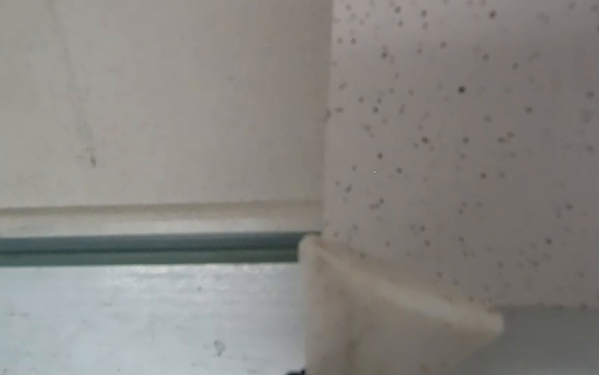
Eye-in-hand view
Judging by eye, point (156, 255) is 12 cm from the camera.
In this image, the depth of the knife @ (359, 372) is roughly 8 cm.
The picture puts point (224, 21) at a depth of 10 cm.
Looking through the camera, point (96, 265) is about 12 cm away.
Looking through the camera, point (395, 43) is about 7 cm away.
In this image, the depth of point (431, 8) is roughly 7 cm.
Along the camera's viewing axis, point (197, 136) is 10 cm out.
